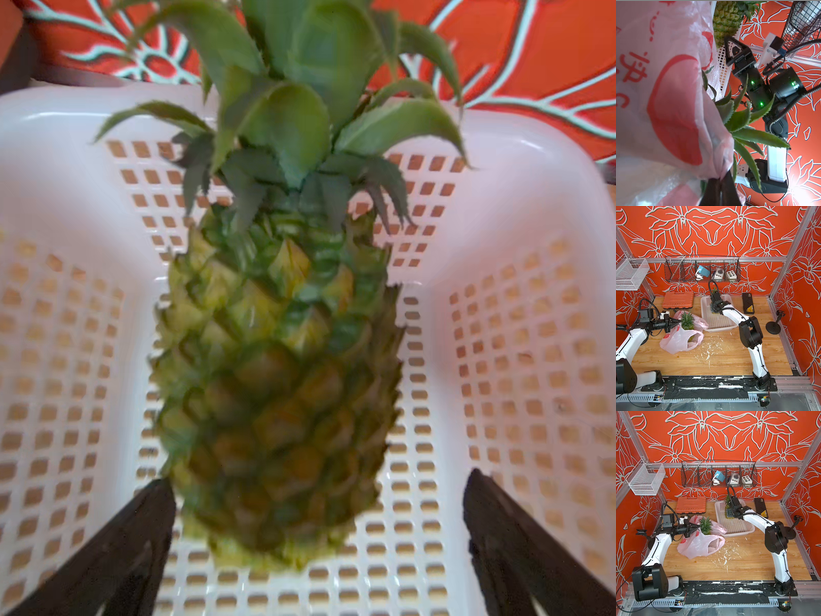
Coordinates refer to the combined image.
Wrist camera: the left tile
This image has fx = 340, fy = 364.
How much should the hand move in the plane normal to the approach direction to point right at the upright pineapple seen at (277, 373)? (in cm)
1.3 cm left and 2.9 cm up.

I need the approach-axis distance from the fingertips to the upright pineapple seen at (277, 373). (in cm)
1.4 cm.

